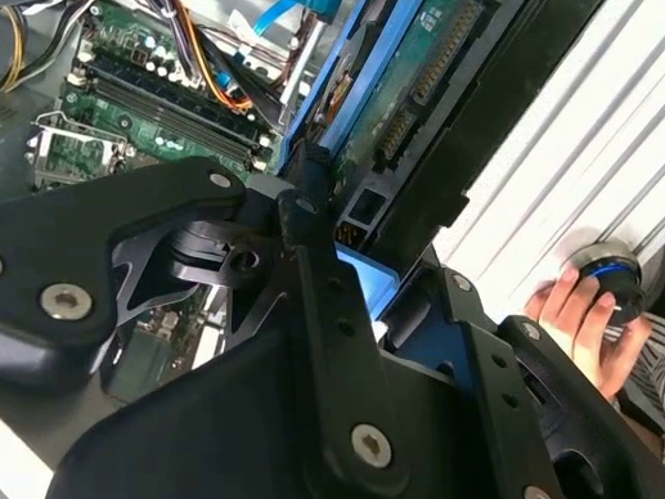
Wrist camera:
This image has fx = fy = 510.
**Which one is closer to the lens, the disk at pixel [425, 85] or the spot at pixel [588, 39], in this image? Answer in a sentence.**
The nearer to the camera, of the disk at pixel [425, 85] and the spot at pixel [588, 39], is the disk at pixel [425, 85].

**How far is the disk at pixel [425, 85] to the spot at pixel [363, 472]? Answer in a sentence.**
distance from the disk at pixel [425, 85] to the spot at pixel [363, 472] is roughly 8.4 centimetres

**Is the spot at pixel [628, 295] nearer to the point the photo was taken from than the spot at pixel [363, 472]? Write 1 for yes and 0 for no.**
0

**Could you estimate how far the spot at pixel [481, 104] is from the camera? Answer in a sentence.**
In camera coordinates, the spot at pixel [481, 104] has a depth of 11.1 centimetres.

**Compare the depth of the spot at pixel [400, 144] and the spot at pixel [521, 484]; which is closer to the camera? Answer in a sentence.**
Between the spot at pixel [400, 144] and the spot at pixel [521, 484], the one more in the foreground is the spot at pixel [521, 484].

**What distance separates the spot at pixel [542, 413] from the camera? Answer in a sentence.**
Judging by eye, the spot at pixel [542, 413] is 11.1 centimetres from the camera.

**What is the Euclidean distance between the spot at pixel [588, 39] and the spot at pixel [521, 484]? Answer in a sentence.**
Between the spot at pixel [588, 39] and the spot at pixel [521, 484], the distance is 40.5 centimetres.

